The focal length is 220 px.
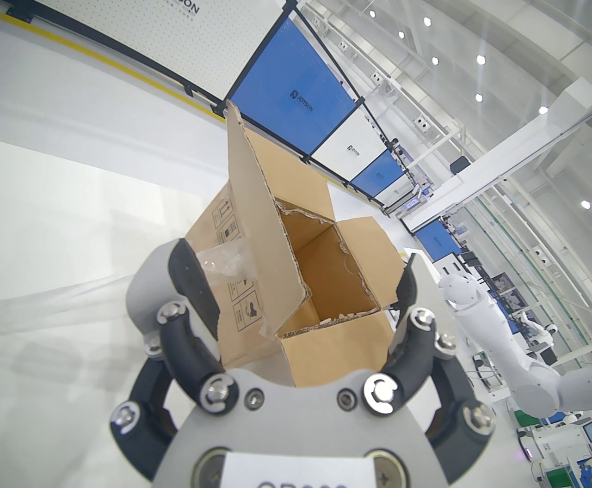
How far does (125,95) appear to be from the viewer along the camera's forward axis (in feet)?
4.660

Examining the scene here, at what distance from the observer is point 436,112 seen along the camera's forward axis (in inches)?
212.28

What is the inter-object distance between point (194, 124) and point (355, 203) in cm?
288.2

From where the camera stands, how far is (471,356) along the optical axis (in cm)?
349.0

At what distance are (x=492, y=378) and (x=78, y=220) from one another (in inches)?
195.08

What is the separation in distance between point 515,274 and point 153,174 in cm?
727.4

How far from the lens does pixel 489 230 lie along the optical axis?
541.8cm

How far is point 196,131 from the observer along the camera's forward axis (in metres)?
1.755

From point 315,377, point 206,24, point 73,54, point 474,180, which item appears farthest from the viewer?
point 474,180

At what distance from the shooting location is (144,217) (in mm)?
374

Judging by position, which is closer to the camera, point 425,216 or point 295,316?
point 295,316

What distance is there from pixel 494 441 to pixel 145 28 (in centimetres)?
552.7

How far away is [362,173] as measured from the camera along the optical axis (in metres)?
3.921

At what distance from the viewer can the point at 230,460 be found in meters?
0.047

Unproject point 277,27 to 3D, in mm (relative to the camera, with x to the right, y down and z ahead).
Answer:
(-189, -1810, 1747)

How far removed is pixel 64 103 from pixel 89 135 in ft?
0.832

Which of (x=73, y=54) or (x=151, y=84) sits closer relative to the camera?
(x=73, y=54)

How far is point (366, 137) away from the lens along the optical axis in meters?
3.239

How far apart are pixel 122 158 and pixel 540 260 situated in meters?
7.522

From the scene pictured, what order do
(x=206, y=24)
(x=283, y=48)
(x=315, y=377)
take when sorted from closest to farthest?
(x=315, y=377) → (x=206, y=24) → (x=283, y=48)

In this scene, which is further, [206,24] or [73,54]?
[206,24]

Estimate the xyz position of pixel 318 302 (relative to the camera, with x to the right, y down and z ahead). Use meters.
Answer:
(0.047, 0.144, 0.544)

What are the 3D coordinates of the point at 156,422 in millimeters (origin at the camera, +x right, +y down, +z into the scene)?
(-46, 56, 66)
